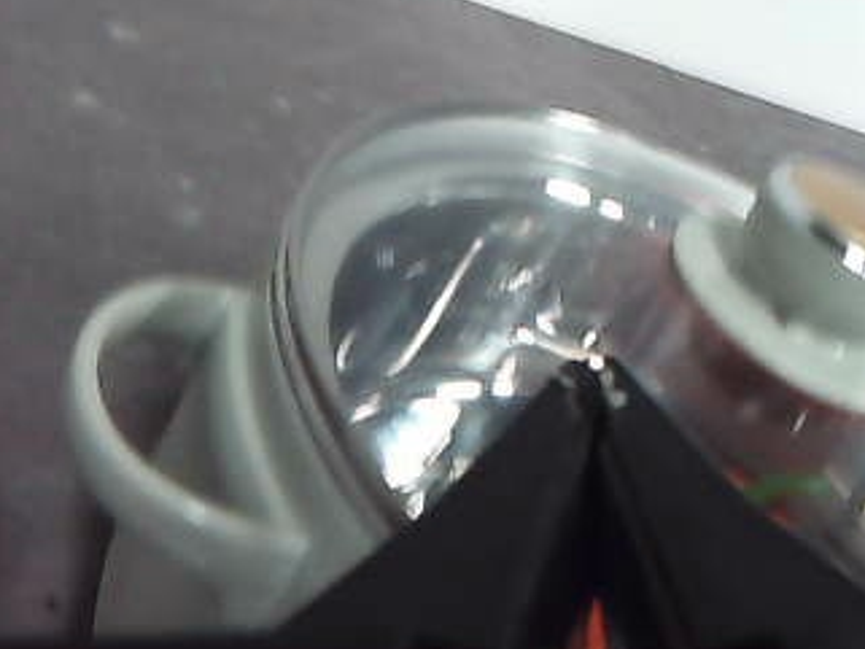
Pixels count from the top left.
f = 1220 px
Viewed from the camera, which direction does the lid located at (494,289) move if it trades places with the knob located at (839,254): left or right?
Options: right | left
Answer: right
Which way does the knob located at (839,254) slide in the picture if it's pulled away from the lid located at (494,289), right or left?
Options: left | right
Answer: right
